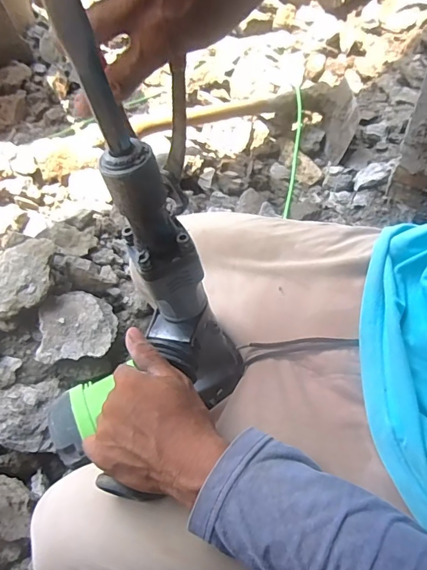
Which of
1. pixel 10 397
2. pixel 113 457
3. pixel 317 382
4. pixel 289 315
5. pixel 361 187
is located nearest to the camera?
pixel 113 457

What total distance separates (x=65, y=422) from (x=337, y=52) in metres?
1.272

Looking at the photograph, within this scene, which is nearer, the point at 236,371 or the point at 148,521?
the point at 148,521

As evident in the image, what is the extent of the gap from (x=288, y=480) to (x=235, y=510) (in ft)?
0.154

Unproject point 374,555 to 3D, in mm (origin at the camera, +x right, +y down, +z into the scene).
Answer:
(114, 192, 280)

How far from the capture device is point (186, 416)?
1.106 feet

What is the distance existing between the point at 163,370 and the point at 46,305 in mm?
364

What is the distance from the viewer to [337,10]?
149.1 cm

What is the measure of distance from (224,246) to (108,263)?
0.253 m

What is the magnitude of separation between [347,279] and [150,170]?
0.254 m

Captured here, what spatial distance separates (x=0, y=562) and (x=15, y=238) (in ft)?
1.562

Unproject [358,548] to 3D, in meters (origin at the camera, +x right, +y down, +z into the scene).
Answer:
(0.104, 0.189, 0.284)

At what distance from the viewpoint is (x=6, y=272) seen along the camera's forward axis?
2.162 ft

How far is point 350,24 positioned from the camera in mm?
1444

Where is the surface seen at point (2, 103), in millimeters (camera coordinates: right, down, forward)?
(-585, -492, 1281)

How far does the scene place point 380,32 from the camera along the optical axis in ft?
4.705

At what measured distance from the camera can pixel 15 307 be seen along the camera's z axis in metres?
0.641

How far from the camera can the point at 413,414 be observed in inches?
14.35

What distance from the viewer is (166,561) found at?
334 mm

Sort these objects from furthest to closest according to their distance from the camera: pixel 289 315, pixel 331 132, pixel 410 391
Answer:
1. pixel 331 132
2. pixel 289 315
3. pixel 410 391

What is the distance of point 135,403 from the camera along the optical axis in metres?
0.340

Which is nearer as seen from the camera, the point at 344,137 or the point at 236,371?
the point at 236,371

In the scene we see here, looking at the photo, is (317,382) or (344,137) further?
(344,137)
